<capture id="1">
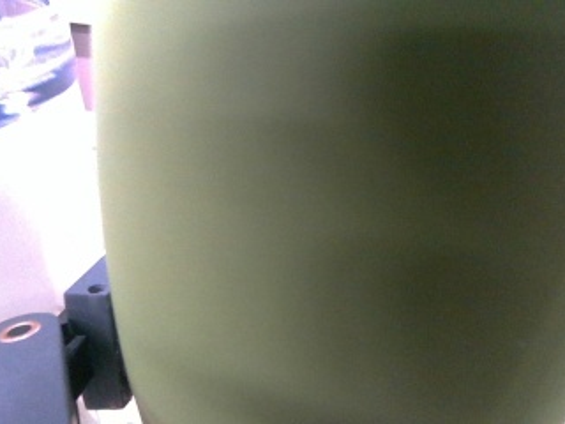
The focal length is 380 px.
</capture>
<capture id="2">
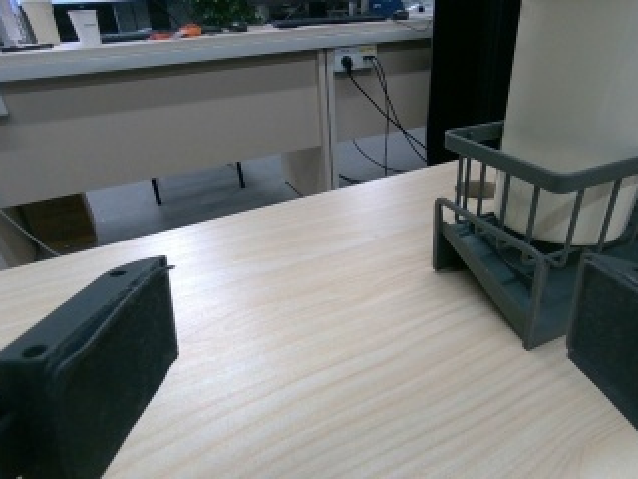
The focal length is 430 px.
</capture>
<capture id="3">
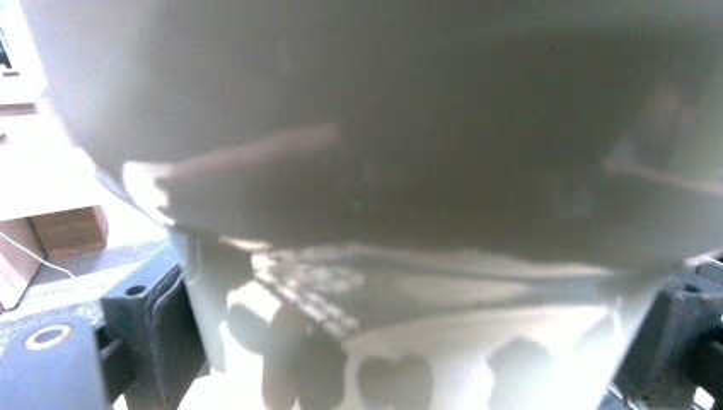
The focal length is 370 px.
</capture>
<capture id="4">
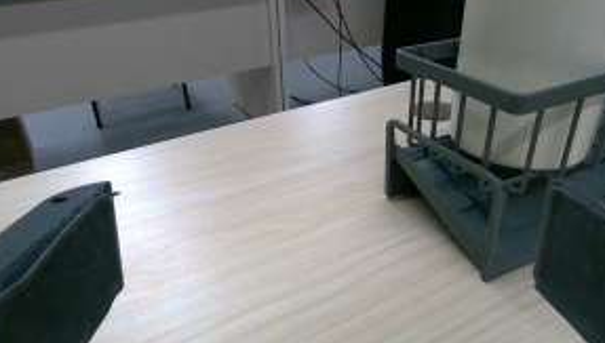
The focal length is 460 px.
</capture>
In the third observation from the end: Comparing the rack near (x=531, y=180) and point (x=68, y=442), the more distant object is the rack near (x=531, y=180).
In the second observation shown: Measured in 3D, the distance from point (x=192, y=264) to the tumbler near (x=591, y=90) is 29.0 cm.
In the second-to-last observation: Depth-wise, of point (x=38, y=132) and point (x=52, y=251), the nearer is point (x=38, y=132).
